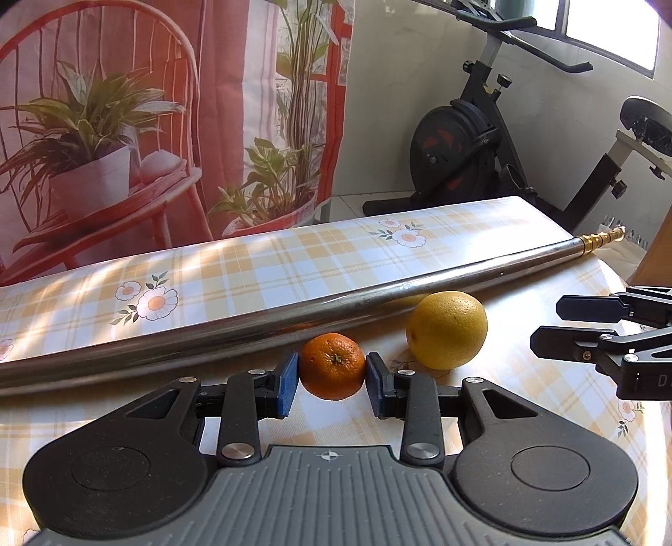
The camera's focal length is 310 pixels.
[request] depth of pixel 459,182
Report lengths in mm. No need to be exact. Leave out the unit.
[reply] 1055
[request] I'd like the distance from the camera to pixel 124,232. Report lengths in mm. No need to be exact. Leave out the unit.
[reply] 435
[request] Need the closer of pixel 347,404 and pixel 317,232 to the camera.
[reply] pixel 347,404
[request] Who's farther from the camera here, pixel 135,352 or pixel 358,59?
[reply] pixel 358,59
